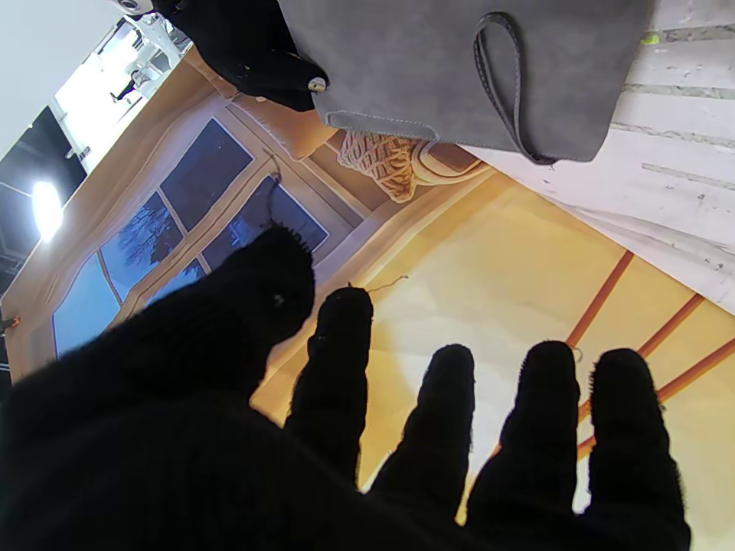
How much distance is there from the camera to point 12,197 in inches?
140.52

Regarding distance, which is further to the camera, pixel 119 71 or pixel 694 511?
pixel 119 71

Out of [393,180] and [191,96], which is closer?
[393,180]

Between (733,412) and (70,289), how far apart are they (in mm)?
1284

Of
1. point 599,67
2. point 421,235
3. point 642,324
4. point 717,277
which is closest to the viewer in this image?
point 599,67

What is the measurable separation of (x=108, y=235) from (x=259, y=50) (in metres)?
0.911

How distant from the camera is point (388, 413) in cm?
55.4

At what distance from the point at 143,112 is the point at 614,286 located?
1.235m

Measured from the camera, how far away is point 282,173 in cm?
82.6

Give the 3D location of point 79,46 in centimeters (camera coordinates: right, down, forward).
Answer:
(-74.0, -58.9, 110.2)

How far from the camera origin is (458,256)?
0.604 metres

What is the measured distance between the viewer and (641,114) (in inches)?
12.22

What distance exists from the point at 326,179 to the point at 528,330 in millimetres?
444

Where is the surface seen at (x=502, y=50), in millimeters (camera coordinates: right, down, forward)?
(92, -152, 279)

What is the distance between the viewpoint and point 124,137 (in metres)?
1.191

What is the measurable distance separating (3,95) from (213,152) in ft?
1.920

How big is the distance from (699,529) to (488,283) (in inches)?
13.38

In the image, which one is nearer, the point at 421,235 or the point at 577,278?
the point at 577,278

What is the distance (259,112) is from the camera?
0.934 meters

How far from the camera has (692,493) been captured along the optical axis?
0.401 metres

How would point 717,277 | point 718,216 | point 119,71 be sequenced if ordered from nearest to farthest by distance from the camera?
point 718,216 → point 717,277 → point 119,71

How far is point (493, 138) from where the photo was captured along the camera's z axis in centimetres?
34.0

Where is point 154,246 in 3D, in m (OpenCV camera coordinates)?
(-0.473, -0.064, 0.950)
